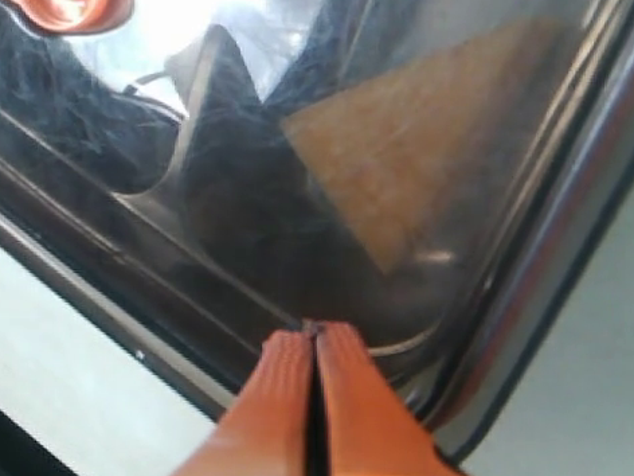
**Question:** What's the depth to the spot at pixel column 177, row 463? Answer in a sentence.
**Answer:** In camera coordinates, the spot at pixel column 177, row 463 has a depth of 287 mm.

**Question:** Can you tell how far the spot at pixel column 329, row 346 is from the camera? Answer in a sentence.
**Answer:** The camera is separated from the spot at pixel column 329, row 346 by 105 mm.

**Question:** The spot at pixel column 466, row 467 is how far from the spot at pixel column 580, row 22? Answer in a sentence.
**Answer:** A straight line from the spot at pixel column 580, row 22 to the spot at pixel column 466, row 467 would be 134 mm long.

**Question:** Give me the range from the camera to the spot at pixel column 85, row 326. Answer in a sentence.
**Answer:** Seen from the camera, the spot at pixel column 85, row 326 lies at a depth of 303 mm.

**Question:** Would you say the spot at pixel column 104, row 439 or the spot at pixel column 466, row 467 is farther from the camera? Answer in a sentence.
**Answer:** Comparing how far the spot at pixel column 104, row 439 and the spot at pixel column 466, row 467 are from the camera, the farther is the spot at pixel column 104, row 439.

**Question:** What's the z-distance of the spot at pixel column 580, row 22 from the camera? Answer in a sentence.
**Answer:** Relative to the camera, the spot at pixel column 580, row 22 sits at a depth of 159 mm.

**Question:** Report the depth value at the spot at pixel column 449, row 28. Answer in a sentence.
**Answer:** By my estimate, the spot at pixel column 449, row 28 is 173 mm from the camera.

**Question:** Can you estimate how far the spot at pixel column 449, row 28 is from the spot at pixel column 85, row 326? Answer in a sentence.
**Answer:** As the crow flies, the spot at pixel column 85, row 326 to the spot at pixel column 449, row 28 is 213 mm.

